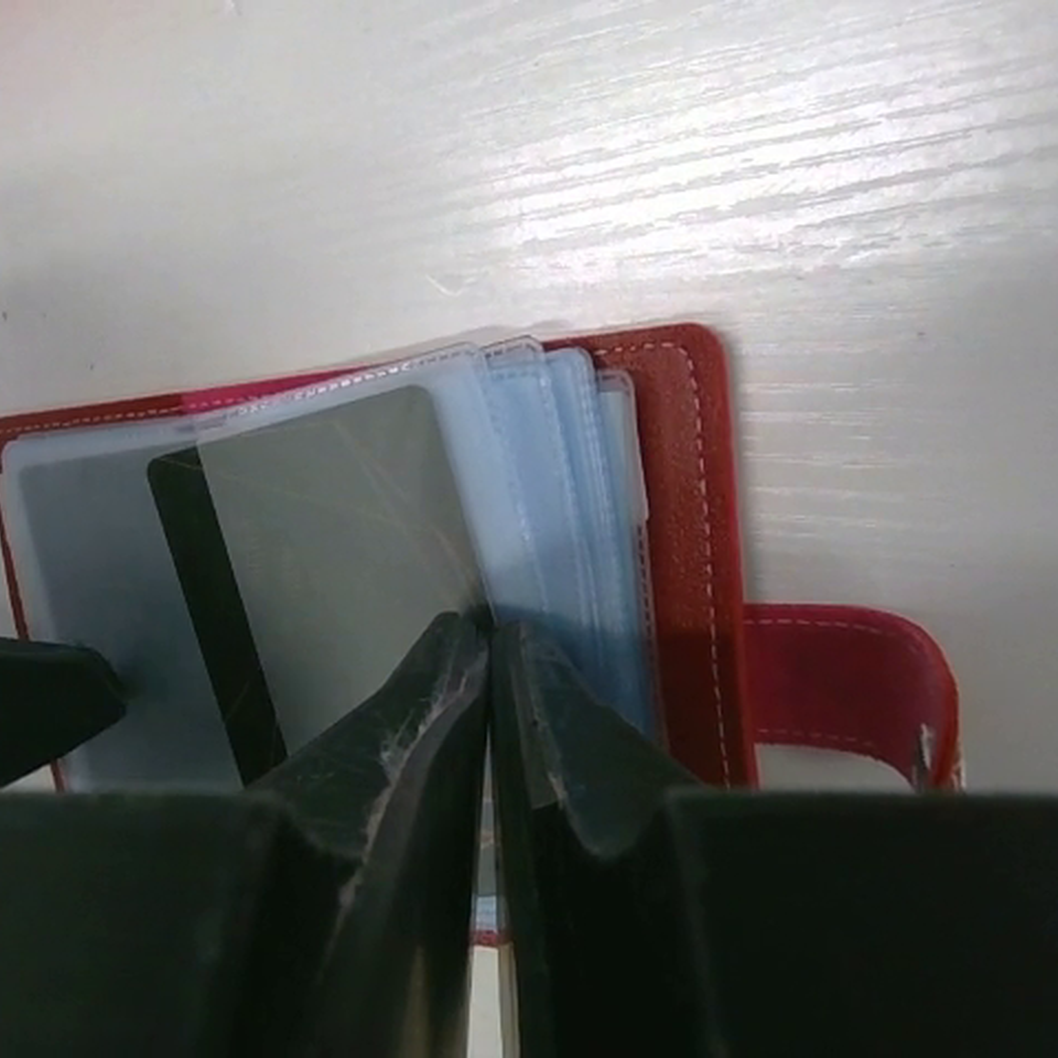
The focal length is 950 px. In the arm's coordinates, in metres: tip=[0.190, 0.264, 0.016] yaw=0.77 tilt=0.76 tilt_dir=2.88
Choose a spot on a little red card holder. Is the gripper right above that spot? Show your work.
Little red card holder: pixel (783, 673)
Where the gripper would land: (490, 641)
Error right in the picture ≈ 0.044 m
Error up in the picture ≈ 0.001 m
Picture right, in the arm's axes = (cos(yaw), sin(yaw)) = (cos(0.77), sin(0.77)) = (0.718, 0.696)
Picture up, in the arm's axes = (-sin(yaw), cos(yaw)) = (-0.696, 0.718)
Move = error right × picture right + error up × picture up = 0.044 × (0.718, 0.696) + 0.001 × (-0.696, 0.718) = (0.031, 0.031) m
Goal = tip + move = (0.190, 0.264) + (0.031, 0.031) = (0.221, 0.295) m
Length of the move = √(0.031² + 0.031²) = 0.044 m
Lined up (within 0.02 m)? 0.044 ≥ 0.02, so no
